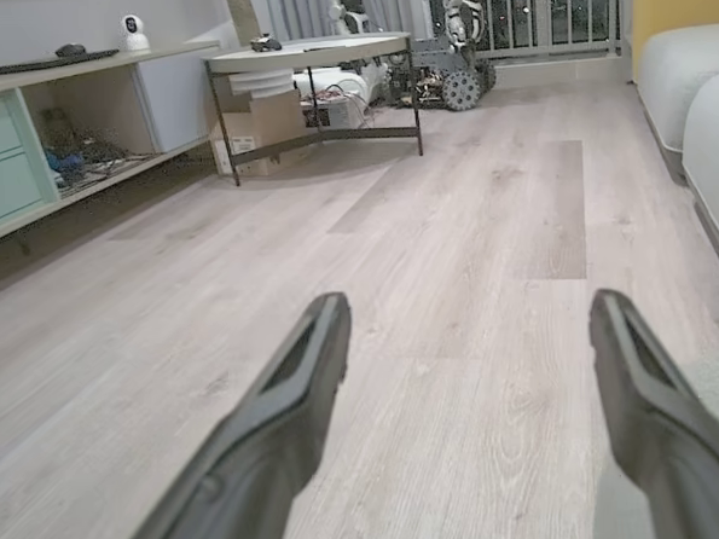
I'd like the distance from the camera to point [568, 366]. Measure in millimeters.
997mm.
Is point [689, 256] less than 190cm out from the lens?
Yes.
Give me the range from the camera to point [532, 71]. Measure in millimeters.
3609mm.
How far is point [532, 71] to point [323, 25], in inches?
52.0in.
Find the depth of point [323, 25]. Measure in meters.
3.670m.
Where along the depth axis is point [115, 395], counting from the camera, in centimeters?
121.2cm.
